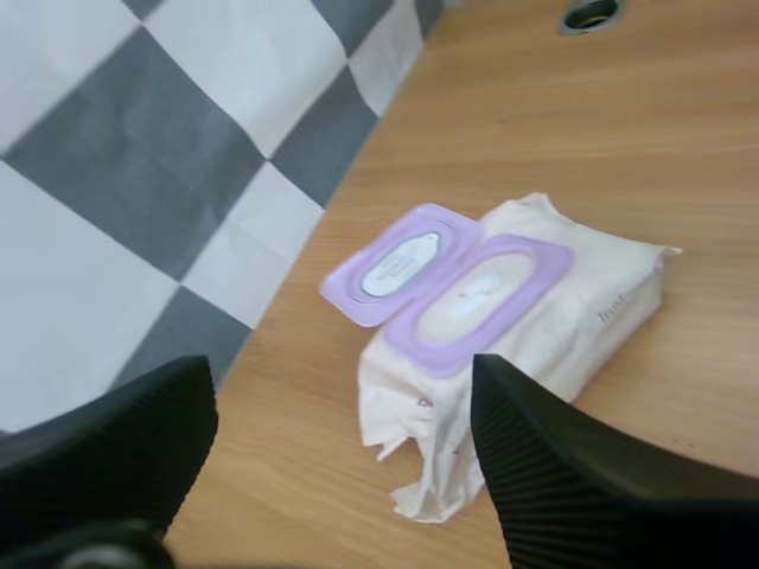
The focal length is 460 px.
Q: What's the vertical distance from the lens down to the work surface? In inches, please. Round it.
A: Roughly 12 inches.
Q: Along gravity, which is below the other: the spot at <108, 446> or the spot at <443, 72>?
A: The spot at <443, 72>.
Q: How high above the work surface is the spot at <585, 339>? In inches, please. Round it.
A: Roughly 2 inches.
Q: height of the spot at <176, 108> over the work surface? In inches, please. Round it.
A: Roughly 7 inches.
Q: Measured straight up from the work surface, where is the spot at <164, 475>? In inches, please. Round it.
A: Roughly 9 inches.
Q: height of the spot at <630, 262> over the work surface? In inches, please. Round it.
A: Roughly 3 inches.
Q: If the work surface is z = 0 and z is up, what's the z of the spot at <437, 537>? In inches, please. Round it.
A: Roughly 0 inches.
